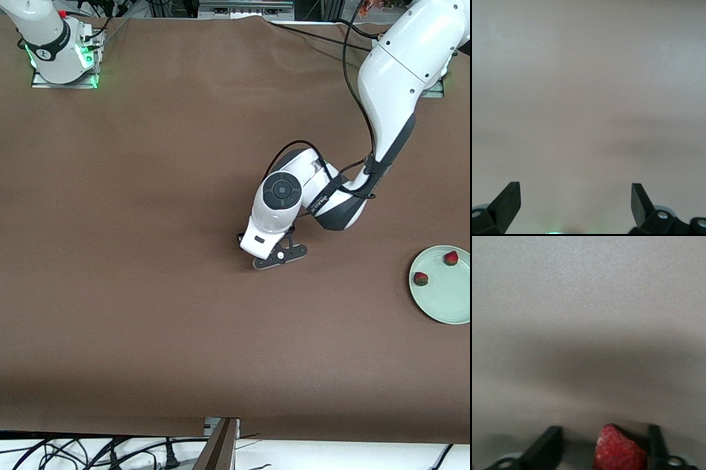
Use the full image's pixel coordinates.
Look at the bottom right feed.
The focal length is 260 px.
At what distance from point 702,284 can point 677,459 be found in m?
0.089

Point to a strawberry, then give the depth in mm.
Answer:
(618, 461), 128 mm

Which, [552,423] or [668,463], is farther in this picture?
[552,423]

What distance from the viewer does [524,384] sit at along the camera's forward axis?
0.485 ft

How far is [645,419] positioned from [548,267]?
10.0 cm

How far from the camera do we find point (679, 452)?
0.490 ft

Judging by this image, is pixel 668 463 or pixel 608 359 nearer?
pixel 668 463

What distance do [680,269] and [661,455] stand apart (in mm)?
95

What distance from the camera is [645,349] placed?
0.455 feet

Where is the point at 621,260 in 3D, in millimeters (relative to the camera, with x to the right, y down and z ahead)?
(17, -49, 130)

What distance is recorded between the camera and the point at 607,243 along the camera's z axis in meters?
0.129

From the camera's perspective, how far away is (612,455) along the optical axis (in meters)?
0.130

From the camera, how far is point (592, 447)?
0.152 metres

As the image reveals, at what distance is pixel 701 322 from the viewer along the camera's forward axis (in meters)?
0.133

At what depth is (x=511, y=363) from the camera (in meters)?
0.146

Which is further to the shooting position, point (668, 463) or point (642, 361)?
point (642, 361)

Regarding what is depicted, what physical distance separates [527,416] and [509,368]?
1.16 inches

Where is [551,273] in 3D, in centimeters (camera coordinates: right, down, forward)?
(-1.9, -4.2, 13.5)
